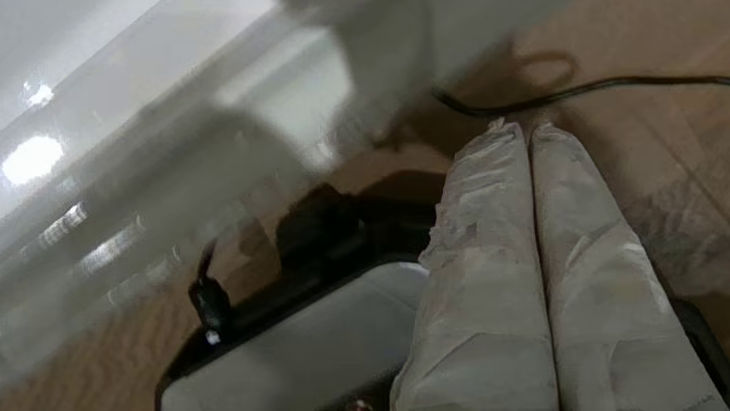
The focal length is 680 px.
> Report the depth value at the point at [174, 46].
Its depth is about 31.6 centimeters.
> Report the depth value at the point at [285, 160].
Its depth is about 33.7 centimeters.
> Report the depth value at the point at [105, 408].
Its depth is about 98.2 centimeters.
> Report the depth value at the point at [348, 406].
Its depth is about 60.0 centimeters.
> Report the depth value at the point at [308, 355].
Its depth is about 57.9 centimeters.
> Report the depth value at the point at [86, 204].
Its depth is about 35.7 centimeters.
